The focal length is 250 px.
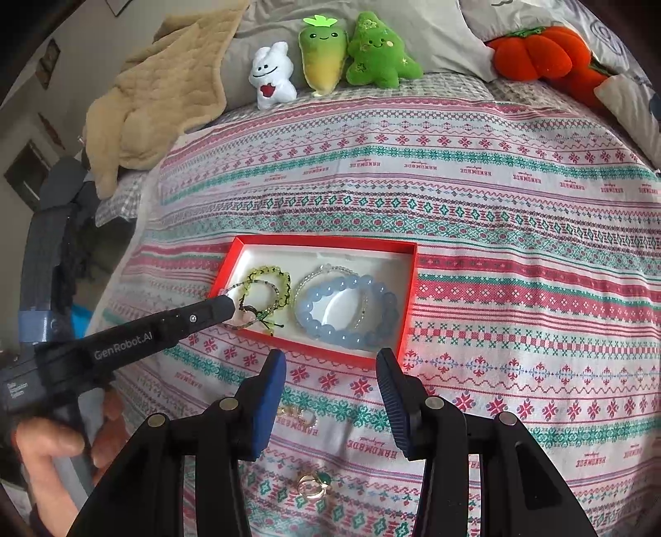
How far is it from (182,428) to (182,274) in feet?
0.982

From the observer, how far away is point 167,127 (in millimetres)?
587

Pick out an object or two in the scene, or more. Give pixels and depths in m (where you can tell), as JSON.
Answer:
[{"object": "blue bracelet", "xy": [351, 310]}, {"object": "bedspread", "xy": [495, 231], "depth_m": 0.215}, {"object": "green bracelet", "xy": [269, 274]}, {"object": "red box", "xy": [322, 242], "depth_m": 0.215}]

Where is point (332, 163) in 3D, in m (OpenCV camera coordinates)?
(0.001, -0.172, 0.315)

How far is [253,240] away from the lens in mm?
241

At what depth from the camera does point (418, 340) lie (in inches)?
7.95

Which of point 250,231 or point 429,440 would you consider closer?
point 429,440

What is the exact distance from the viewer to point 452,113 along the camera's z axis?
0.272m

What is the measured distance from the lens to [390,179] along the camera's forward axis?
27.6cm

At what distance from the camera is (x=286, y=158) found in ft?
1.168

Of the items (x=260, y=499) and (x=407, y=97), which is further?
(x=407, y=97)

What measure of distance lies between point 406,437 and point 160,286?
0.371 meters

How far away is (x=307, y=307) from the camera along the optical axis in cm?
20.3

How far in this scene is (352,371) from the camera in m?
0.207

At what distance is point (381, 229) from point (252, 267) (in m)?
0.133

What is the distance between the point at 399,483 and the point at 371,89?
63.1 cm

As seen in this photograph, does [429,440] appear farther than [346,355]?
No

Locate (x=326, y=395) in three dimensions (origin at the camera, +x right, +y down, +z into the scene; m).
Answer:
(-0.004, 0.087, 0.198)
